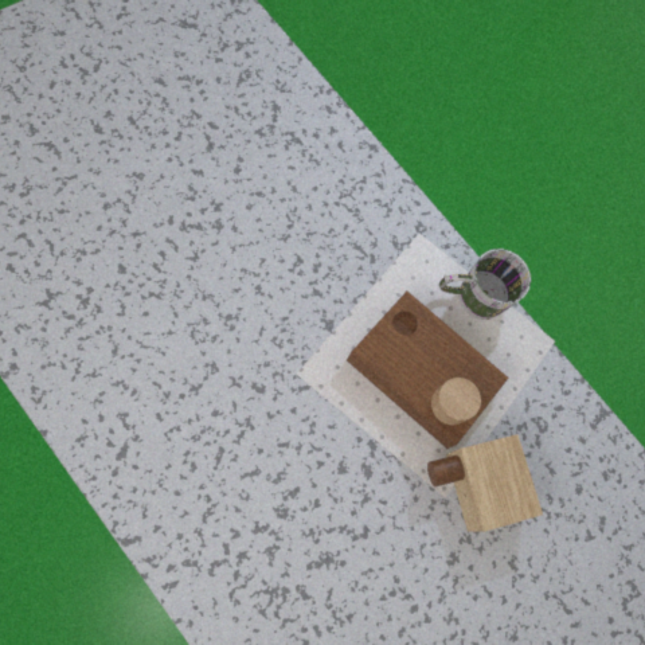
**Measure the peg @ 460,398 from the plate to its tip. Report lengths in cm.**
~3.7 centimeters

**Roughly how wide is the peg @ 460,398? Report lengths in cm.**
~5.3 centimeters

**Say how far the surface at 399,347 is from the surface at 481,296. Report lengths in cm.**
~12.9 centimeters

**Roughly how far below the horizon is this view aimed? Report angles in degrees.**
~71 deg

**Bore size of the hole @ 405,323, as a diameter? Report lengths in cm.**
~3.4 centimeters

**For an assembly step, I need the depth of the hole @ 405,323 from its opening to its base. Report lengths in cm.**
~1.5 centimeters

